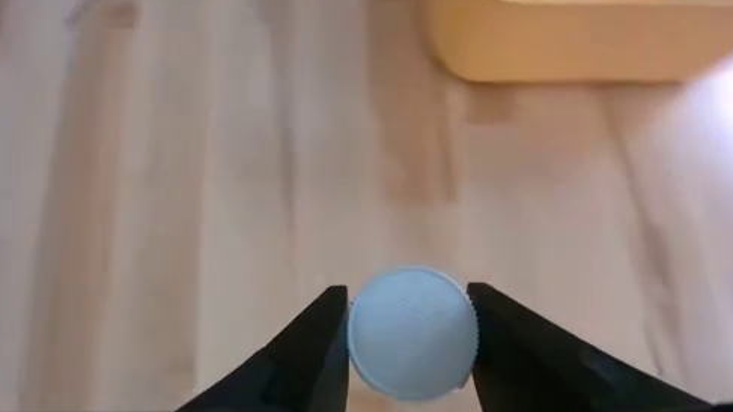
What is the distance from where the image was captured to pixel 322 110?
10.73 inches

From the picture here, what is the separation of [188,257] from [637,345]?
22.2 centimetres

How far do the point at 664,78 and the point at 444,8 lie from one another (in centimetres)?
14.2

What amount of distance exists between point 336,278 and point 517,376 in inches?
6.49

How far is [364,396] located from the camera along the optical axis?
0.217m

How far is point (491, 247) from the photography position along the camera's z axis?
24.9cm

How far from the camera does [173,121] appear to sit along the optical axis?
263 mm

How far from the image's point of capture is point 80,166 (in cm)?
25.0

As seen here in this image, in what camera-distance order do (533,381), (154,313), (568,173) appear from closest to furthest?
(533,381), (154,313), (568,173)

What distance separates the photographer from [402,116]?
10.81 inches

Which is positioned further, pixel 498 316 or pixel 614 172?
pixel 614 172

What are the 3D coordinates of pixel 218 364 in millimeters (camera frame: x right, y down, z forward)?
(-66, 71, 218)

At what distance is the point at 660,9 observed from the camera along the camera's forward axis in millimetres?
218

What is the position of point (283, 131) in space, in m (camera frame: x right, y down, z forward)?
(-0.044, -0.040, 0.266)

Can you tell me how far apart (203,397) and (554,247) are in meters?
0.225

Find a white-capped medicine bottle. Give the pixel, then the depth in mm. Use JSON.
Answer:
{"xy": [413, 333], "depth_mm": 93}

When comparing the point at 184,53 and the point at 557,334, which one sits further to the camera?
the point at 184,53

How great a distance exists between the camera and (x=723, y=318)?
24.4cm
